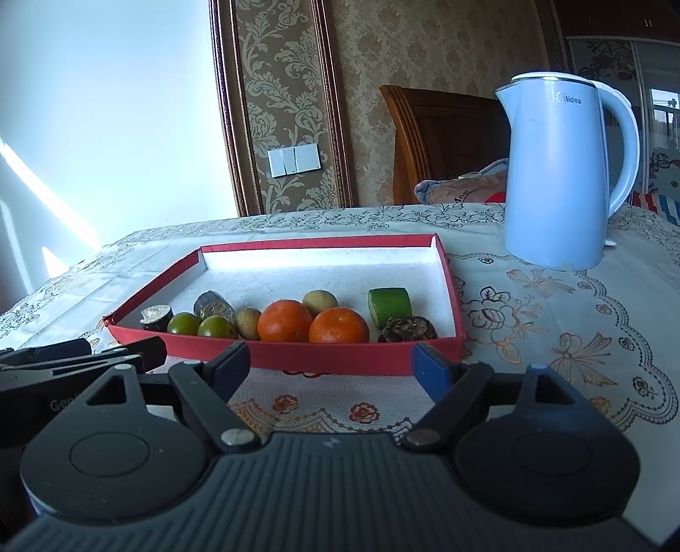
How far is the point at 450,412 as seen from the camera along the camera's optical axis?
2.51 inches

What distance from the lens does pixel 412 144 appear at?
1.128 meters

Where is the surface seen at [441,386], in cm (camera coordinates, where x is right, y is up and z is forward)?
(3.7, -4.0, 9.7)

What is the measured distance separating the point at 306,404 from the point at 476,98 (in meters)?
1.714

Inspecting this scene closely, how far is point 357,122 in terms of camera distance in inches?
44.48

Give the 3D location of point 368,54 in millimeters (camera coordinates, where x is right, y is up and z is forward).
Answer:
(154, 865, 1064)

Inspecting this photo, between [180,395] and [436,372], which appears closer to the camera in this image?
[180,395]

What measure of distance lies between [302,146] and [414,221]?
2.079ft

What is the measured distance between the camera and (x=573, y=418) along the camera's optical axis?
51 mm

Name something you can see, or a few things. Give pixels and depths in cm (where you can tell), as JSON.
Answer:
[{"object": "lace-patterned tablecloth", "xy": [553, 340]}, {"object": "smooth pale-blue kettle", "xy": [557, 178], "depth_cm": 28.2}, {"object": "small matte brown fruit", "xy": [249, 323], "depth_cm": 25.2}, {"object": "shallow red tray", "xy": [353, 365], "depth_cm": 20.6}]

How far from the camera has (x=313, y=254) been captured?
1.267 ft

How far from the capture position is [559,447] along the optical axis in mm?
44

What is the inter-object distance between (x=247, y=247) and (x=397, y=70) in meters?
1.177

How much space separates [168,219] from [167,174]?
146mm

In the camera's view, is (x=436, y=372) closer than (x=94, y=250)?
Yes

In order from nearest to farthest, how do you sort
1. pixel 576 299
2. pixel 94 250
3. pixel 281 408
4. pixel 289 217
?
pixel 281 408, pixel 576 299, pixel 289 217, pixel 94 250

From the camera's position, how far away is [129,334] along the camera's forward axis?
0.815 ft

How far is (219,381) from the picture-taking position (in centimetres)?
9.6
